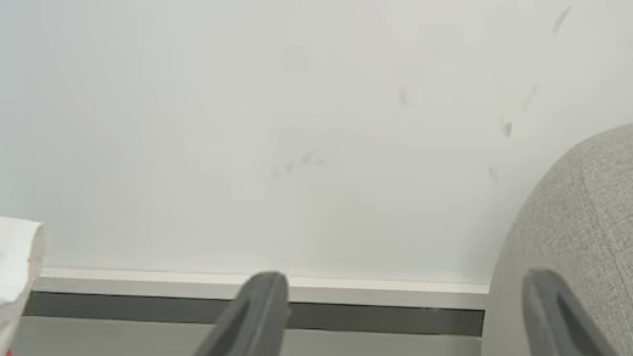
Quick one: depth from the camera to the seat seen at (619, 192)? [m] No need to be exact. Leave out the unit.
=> 0.28
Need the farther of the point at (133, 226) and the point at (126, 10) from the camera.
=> point at (133, 226)
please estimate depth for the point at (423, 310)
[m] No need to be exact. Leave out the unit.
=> 0.60
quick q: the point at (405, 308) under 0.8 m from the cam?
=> yep
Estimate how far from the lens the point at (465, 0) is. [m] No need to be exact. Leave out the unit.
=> 0.46
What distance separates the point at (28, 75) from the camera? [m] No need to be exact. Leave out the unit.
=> 0.57
